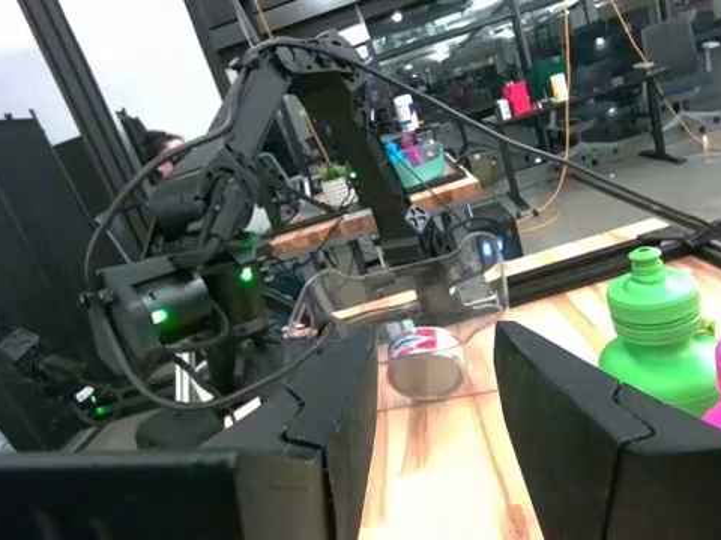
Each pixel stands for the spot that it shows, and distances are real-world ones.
Operator: Any idea how far pixel [703, 197] is from pixel [164, 113]?
Robot: 3.260 metres
Operator: In this picture, how far from the camera is pixel [394, 185]?
Robot: 0.613 metres
Operator: What's the as-the-crow-flies distance from pixel [299, 344] to pixel [394, 185]?
Robot: 0.267 metres
